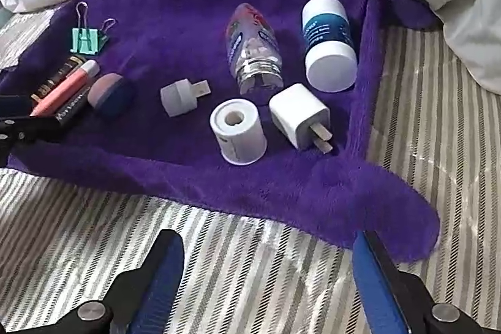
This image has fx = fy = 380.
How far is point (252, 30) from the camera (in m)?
0.26
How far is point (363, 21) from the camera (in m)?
0.28
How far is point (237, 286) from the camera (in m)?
0.19
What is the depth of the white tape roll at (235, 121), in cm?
23.6
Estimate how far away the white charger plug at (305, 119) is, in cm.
22.8
